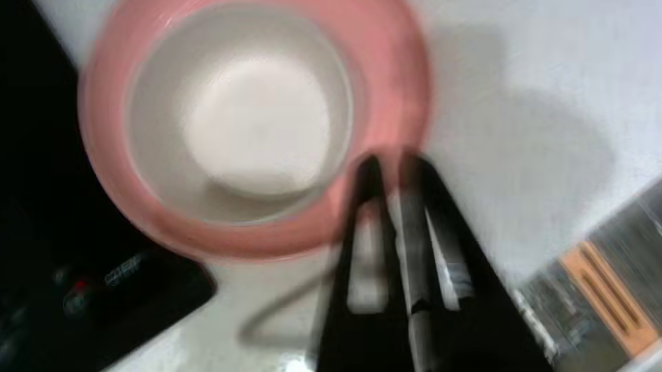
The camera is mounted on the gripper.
> Checking: how far is the pink plate at pixel (128,68) from my camera right now? Use cm. Roughly is fine. Number only.
28
> Does pixel (86,104) fall at a range of less than 60 centimeters from the camera?
yes
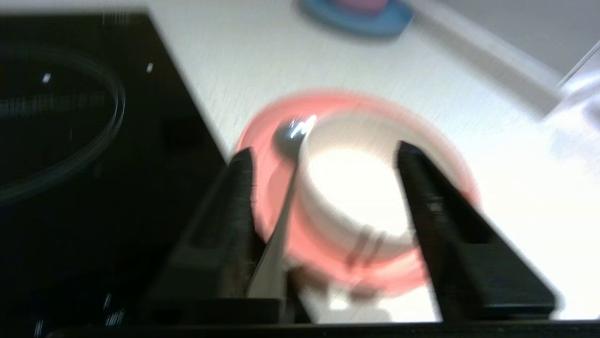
> Checking: how far is pixel (193,204) from my camera right now? Use cm. Roughly is fine. Number only.
22
> Does pixel (390,192) fall at a range of less than 45 centimeters from the camera?
yes
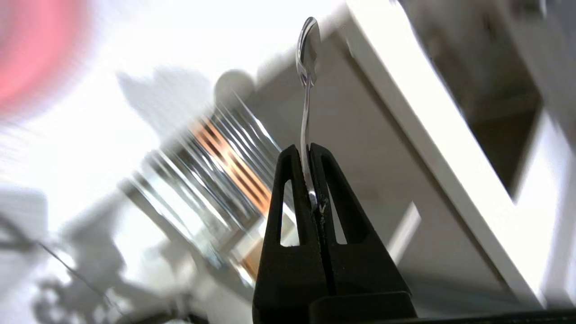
> Checking: how far is pixel (202,29) from my camera right now? Use cm. Roughly is fine. Number only.
30
> Does pixel (231,22) fall at a range of less than 40 centimeters from the camera?
yes
